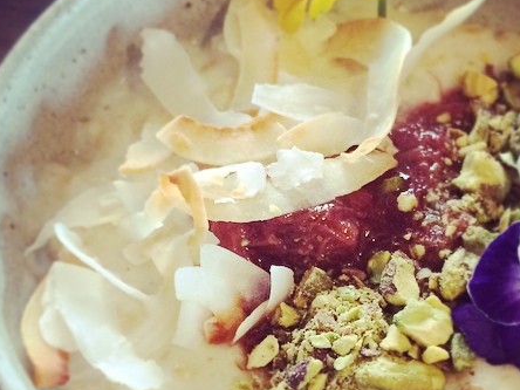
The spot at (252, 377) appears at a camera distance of 28 cm.
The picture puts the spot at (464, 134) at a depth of 30 cm.
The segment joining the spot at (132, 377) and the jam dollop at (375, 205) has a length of 6 cm.
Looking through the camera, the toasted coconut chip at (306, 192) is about 29 cm away.
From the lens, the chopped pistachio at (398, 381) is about 27 cm away.
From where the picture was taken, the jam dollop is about 29 cm away.
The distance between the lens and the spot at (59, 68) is 32 cm.
